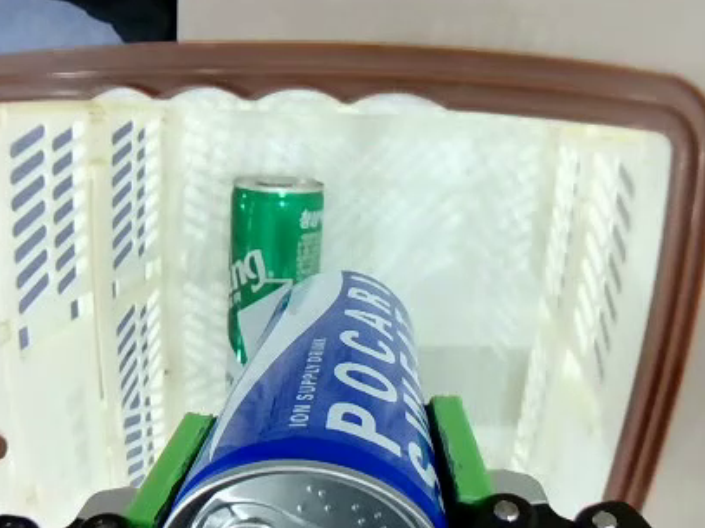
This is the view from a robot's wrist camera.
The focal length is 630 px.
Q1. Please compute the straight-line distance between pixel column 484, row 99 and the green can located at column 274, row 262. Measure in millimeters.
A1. 200 millimeters

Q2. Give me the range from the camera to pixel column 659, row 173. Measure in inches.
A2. 6.3 inches

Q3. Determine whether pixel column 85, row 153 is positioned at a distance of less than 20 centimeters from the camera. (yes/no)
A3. No

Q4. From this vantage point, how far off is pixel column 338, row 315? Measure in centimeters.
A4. 16.7 centimeters

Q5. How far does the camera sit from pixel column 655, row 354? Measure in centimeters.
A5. 16.0 centimeters

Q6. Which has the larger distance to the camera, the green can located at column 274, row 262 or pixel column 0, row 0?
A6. Pixel column 0, row 0

